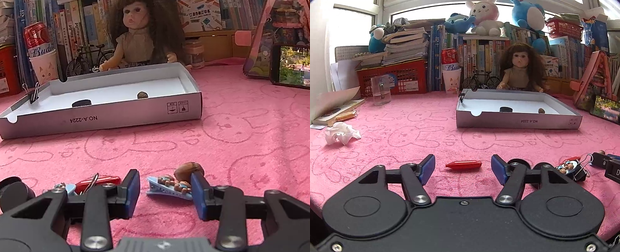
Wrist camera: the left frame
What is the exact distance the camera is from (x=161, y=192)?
163mm

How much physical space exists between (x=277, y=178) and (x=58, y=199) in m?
0.165

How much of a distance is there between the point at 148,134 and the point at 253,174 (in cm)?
13.4

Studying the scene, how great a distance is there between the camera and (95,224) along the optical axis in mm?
67

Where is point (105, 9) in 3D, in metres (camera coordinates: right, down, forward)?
(-0.144, -0.328, 0.594)

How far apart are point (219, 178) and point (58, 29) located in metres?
0.623

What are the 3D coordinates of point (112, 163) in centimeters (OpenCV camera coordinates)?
(-4.3, 3.8, 23.0)

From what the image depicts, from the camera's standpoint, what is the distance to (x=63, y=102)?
1.416ft

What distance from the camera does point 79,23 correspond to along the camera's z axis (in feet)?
1.981

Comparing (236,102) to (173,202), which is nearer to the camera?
(173,202)

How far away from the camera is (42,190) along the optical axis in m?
0.194

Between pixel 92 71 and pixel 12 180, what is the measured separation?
49.0 cm

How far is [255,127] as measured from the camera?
0.260 metres

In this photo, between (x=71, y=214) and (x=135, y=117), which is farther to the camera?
(x=135, y=117)

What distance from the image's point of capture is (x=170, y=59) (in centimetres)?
49.7

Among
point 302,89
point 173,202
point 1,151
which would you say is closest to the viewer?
point 173,202

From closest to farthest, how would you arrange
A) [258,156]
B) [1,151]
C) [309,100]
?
[258,156] → [1,151] → [309,100]

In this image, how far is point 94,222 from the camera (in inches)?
2.68

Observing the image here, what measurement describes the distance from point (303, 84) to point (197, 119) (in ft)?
0.779

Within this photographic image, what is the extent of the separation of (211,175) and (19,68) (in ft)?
2.162

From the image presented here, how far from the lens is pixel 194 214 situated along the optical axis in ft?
0.510

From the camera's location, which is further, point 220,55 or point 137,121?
point 220,55

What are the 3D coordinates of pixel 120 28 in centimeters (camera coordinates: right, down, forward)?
(-8.6, -24.0, 53.7)
